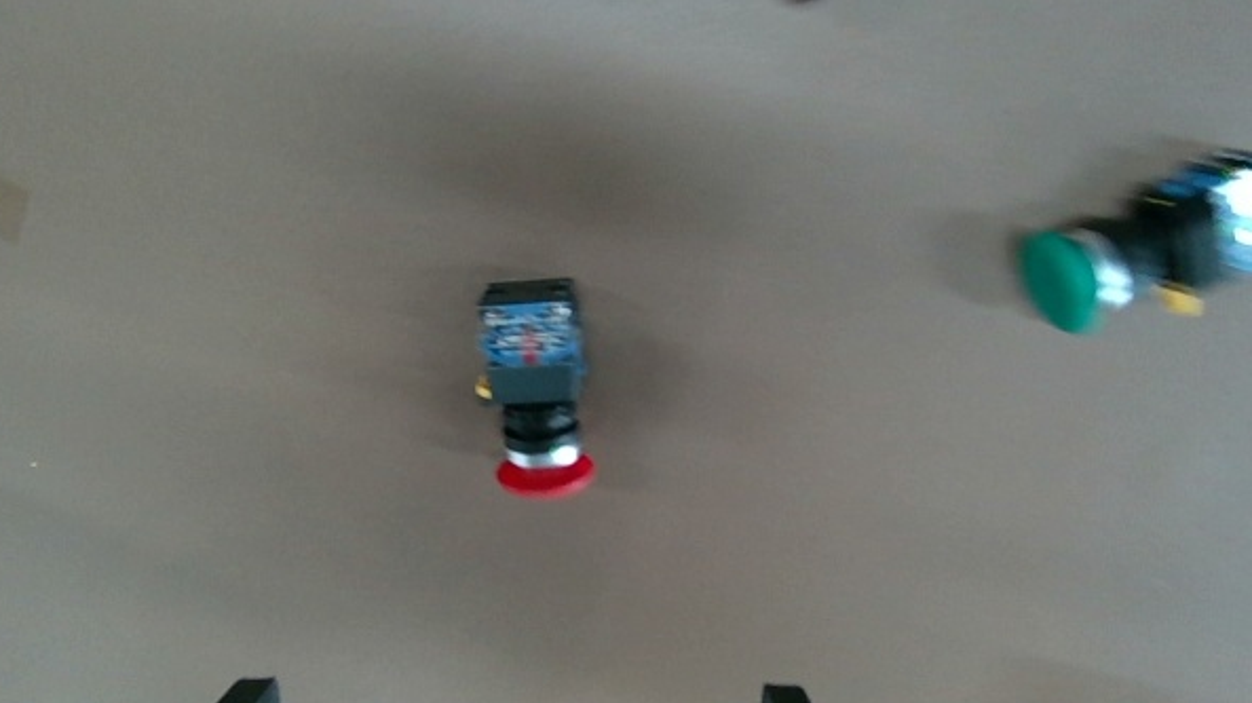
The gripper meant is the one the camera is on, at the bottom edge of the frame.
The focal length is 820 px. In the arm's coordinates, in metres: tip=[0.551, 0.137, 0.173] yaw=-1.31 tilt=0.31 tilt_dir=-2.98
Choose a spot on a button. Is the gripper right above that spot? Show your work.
Button: at (535, 391)
Where the gripper would land: (560, 402)
Error right in the picture ≈ -0.009 m
Error up in the picture ≈ 0.005 m
Picture right, in the arm's axes = (cos(yaw), sin(yaw)) = (cos(-1.31), sin(-1.31)) = (0.258, -0.966)
Picture up, in the arm's axes = (-sin(yaw), cos(yaw)) = (0.966, 0.258)
Move = error right * picture right + error up * picture up = -0.009 * (0.258, -0.966) + 0.005 * (0.966, 0.258) = (0.003, 0.010) m
Target = tip + move = (0.551, 0.137) + (0.003, 0.010) = (0.554, 0.147) m
Length of the move = sqrt(0.003^2 + 0.010^2) = 0.010 m
Lined up (within 0.02 m)? 0.010 < 0.02, so yes
